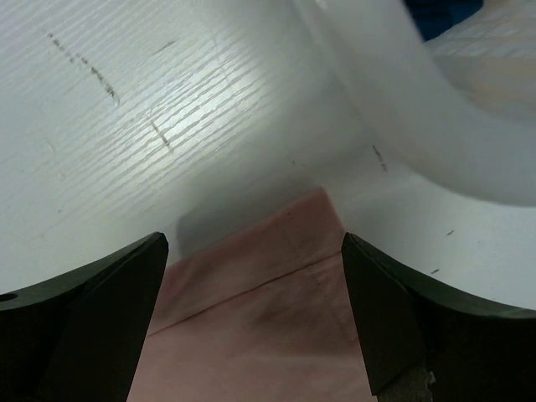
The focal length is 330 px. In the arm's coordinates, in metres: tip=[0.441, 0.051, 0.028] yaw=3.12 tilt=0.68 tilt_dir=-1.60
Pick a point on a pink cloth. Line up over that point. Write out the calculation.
Pink cloth: pixel (252, 324)
Where the gripper would land: (255, 233)
Offset right in the picture ≈ -0.002 m
Offset up in the picture ≈ -0.051 m
Picture right, in the arm's axes = (cos(yaw), sin(yaw)) = (cos(3.12), sin(3.12)) = (-1.000, 0.022)
Picture up, in the arm's axes = (-sin(yaw), cos(yaw)) = (-0.022, -1.000)
Move = offset right * picture right + offset up * picture up = -0.002 * (-1.000, 0.022) + (-0.051) * (-0.022, -1.000) = (0.003, 0.051) m
Goal = tip + move = (0.441, 0.051) + (0.003, 0.051) = (0.444, 0.102) m
Distance to move = sqrt(0.003^2 + 0.051^2) = 0.051 m
Lined up already (within 0.02 m)? 0.051 >= 0.02, so no
